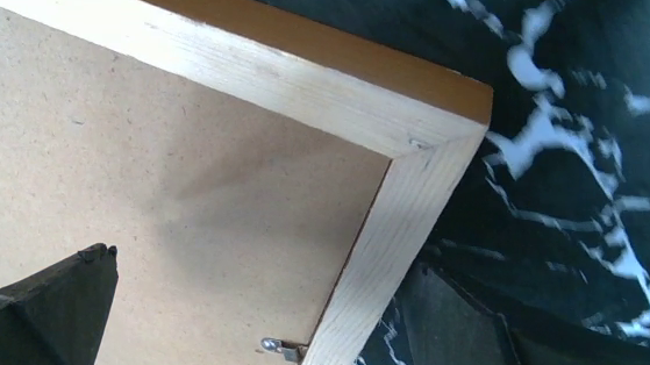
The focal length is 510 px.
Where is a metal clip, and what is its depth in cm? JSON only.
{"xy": [291, 349], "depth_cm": 18.1}
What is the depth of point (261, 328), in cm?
18.2
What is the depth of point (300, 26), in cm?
11.6
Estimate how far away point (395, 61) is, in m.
0.113
